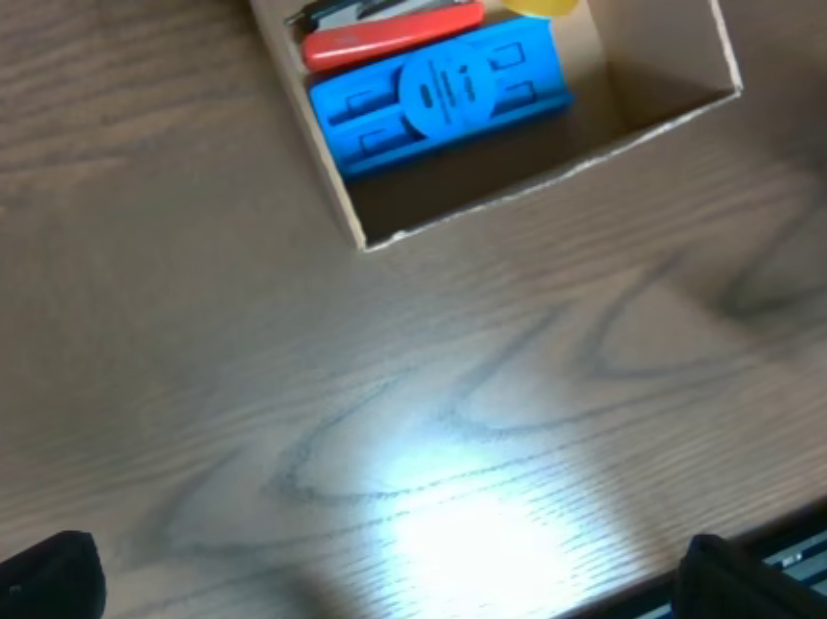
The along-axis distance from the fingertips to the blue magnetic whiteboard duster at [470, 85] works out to 0.297m.
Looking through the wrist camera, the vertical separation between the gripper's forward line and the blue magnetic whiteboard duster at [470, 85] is 0.051m up.
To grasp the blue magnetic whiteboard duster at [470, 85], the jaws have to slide right.
